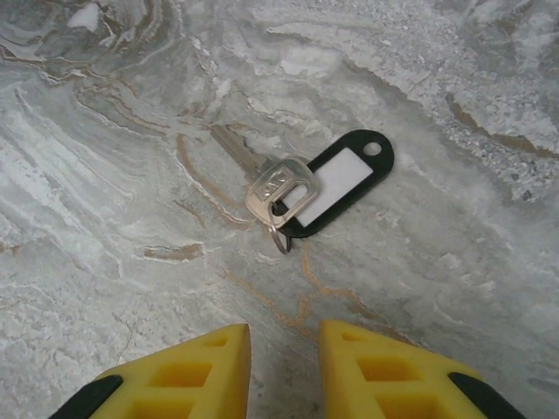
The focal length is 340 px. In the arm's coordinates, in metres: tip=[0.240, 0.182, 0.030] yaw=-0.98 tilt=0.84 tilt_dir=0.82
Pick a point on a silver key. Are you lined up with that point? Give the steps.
Silver key: pixel (276, 176)
Spot straight below the gripper: (296, 339)
Offset right in the picture ≈ -0.003 m
Offset up in the picture ≈ 0.054 m
Picture right, in the arm's axes = (cos(yaw), sin(yaw)) = (cos(-0.98), sin(-0.98)) = (0.557, -0.830)
Picture up, in the arm's axes = (-sin(yaw), cos(yaw)) = (0.830, 0.557)
Move = offset right * picture right + offset up * picture up = -0.003 * (0.557, -0.830) + 0.054 * (0.830, 0.557) = (0.043, 0.033) m
Goal = tip + move = (0.240, 0.182) + (0.043, 0.033) = (0.283, 0.215) m
Length of the move = sqrt(0.043^2 + 0.033^2) = 0.054 m
Lined up (within 0.02 m)? 0.054 >= 0.02, so no
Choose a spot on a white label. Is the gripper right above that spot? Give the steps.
White label: pixel (344, 170)
Spot straight below the gripper: (296, 339)
Offset right in the picture ≈ 0.020 m
Offset up in the picture ≈ 0.054 m
Picture right, in the arm's axes = (cos(yaw), sin(yaw)) = (cos(-0.98), sin(-0.98)) = (0.557, -0.830)
Picture up, in the arm's axes = (-sin(yaw), cos(yaw)) = (0.830, 0.557)
Move = offset right * picture right + offset up * picture up = 0.020 * (0.557, -0.830) + 0.054 * (0.830, 0.557) = (0.056, 0.013) m
Goal = tip + move = (0.240, 0.182) + (0.056, 0.013) = (0.296, 0.195) m
Length of the move = sqrt(0.056^2 + 0.013^2) = 0.057 m
Lined up (within 0.02 m)? 0.057 >= 0.02, so no
